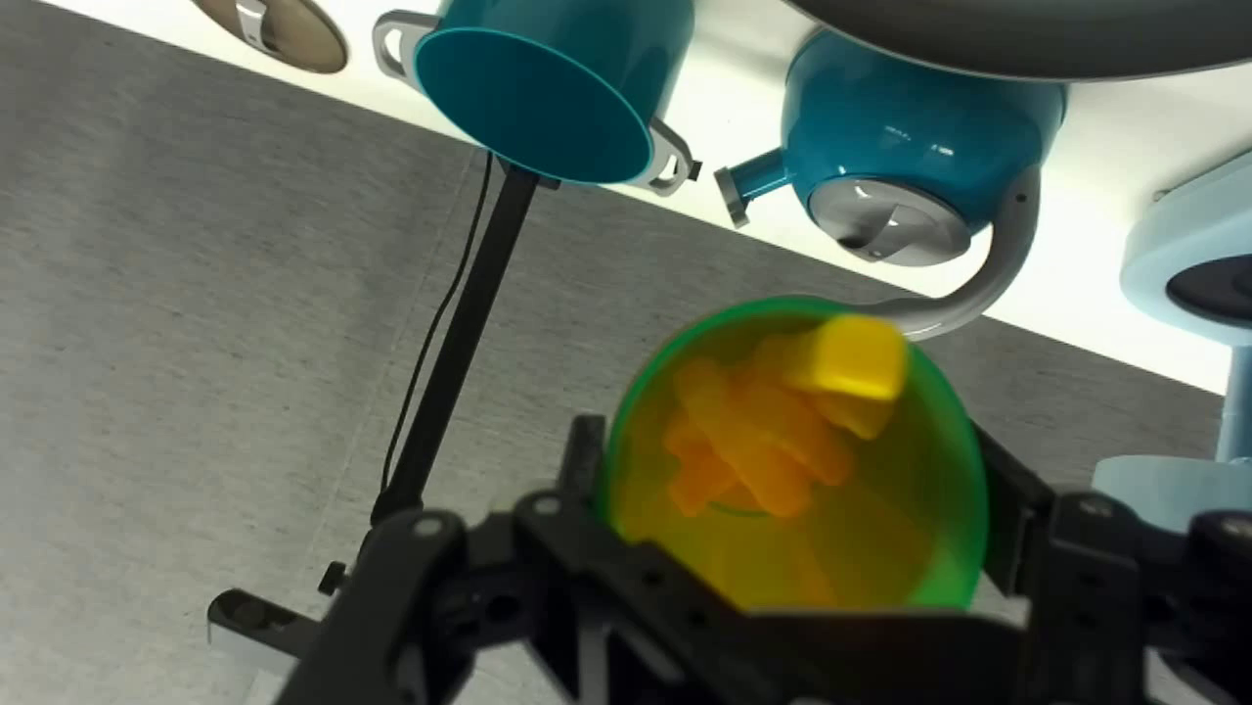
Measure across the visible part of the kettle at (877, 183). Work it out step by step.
Real size ≈ 12.3 cm
Endpoints: (762, 154), (1035, 223)
Size in pixels = √((1035 - 762)² + (223 - 154)²) = 282 px
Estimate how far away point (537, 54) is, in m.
0.366
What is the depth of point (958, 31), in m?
0.259
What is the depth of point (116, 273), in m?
1.008
